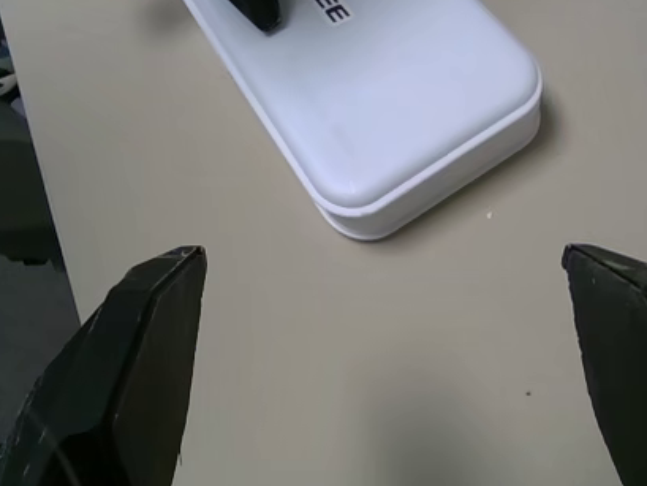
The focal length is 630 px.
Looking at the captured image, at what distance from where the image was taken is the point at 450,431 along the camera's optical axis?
0.601 feet

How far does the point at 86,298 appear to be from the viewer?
231 mm

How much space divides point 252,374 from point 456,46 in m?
0.13

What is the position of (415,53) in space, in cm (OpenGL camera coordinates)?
(3.2, 6.6, -21.3)

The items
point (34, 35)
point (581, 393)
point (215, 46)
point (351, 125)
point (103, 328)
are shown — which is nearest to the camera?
point (103, 328)

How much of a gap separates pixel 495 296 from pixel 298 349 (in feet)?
0.22

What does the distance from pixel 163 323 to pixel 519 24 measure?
0.19 m

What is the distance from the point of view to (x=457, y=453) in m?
0.18

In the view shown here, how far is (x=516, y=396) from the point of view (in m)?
0.18

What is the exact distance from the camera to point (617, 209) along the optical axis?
19.6 cm

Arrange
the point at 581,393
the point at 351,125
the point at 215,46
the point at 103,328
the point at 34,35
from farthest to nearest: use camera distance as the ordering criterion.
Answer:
the point at 34,35, the point at 215,46, the point at 351,125, the point at 581,393, the point at 103,328

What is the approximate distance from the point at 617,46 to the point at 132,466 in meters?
0.21

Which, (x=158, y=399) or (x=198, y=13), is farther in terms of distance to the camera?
(x=198, y=13)

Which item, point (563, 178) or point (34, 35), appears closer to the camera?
point (563, 178)

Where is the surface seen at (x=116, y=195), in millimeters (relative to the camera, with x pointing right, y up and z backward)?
(-81, 19, -246)

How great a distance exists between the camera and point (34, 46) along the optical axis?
28.9cm

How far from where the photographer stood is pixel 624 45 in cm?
21.7

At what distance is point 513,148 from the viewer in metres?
0.21

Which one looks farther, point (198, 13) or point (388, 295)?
point (198, 13)

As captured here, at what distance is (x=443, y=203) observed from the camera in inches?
8.46

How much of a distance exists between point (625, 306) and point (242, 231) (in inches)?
5.95

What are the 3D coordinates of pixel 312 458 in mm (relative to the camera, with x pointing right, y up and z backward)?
(-3, -65, -190)

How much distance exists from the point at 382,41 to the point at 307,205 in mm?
63
